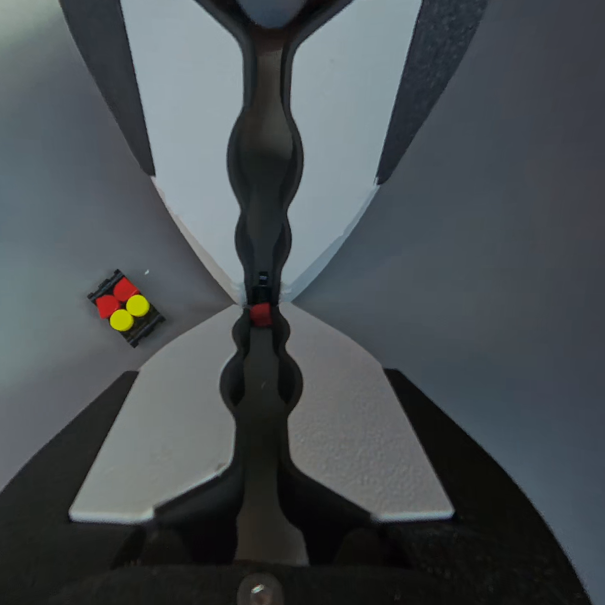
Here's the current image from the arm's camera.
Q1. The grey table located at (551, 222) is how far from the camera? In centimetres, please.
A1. Around 16.4 centimetres

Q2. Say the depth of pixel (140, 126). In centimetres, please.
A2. Around 10.0 centimetres

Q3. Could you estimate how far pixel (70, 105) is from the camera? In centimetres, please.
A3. Around 17.7 centimetres

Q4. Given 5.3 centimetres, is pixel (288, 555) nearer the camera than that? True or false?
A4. False

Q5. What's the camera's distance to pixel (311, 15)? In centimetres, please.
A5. Around 10.6 centimetres

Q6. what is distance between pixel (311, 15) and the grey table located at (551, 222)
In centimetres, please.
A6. Around 11.9 centimetres

